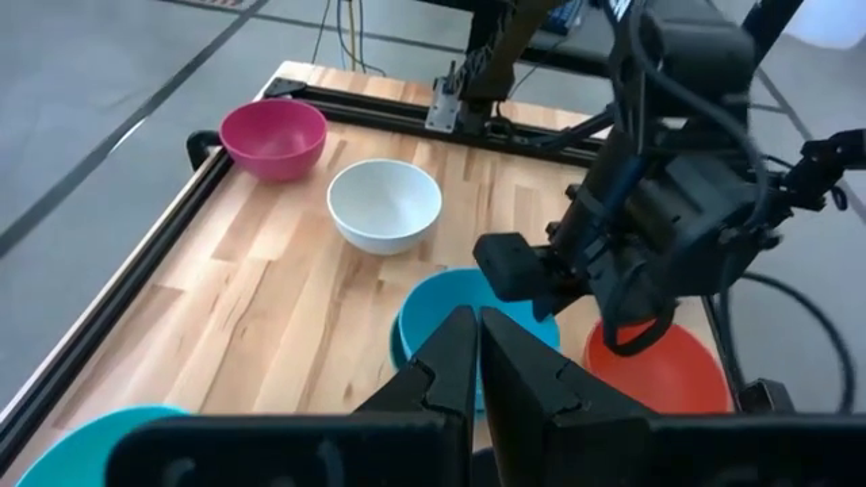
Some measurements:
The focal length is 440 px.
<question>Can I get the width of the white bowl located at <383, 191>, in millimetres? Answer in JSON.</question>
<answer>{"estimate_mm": 145}</answer>
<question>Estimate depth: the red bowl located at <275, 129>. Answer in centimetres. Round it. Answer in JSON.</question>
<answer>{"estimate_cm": 70}</answer>
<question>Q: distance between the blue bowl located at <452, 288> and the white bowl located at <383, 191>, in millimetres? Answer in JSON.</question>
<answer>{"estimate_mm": 210}</answer>
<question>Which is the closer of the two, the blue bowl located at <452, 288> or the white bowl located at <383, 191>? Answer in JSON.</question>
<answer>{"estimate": "blue bowl"}</answer>
